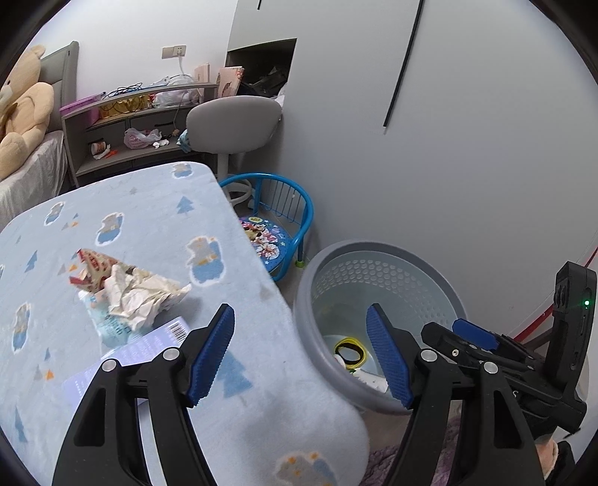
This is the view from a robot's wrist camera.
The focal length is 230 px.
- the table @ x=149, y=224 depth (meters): 0.32
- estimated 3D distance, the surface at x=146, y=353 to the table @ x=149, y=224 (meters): 0.24
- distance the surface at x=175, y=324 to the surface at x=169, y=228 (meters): 0.19
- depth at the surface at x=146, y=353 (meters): 0.15
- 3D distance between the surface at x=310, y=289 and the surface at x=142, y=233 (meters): 0.27
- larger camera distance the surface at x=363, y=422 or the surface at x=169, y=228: surface at x=169, y=228
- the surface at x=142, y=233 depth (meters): 0.30
